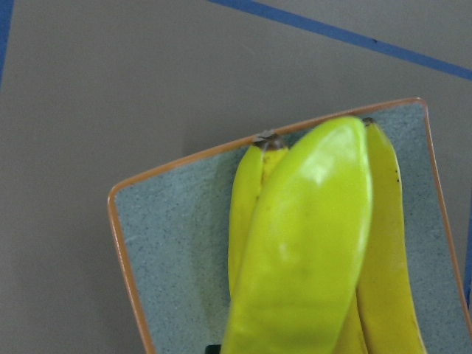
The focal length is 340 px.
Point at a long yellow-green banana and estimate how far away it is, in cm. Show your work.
Location: (293, 289)
Edges: (250, 225), (363, 255)
Span in the image = sqrt((363 - 250)^2 + (255 - 225)^2) = 117 px
True span: about 4.4 cm
Distance = focal length * true span / span in the image = 340 * 4.4 / 117 = 12.8 cm
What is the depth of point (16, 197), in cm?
21.1
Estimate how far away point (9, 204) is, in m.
0.209
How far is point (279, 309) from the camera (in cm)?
12.0
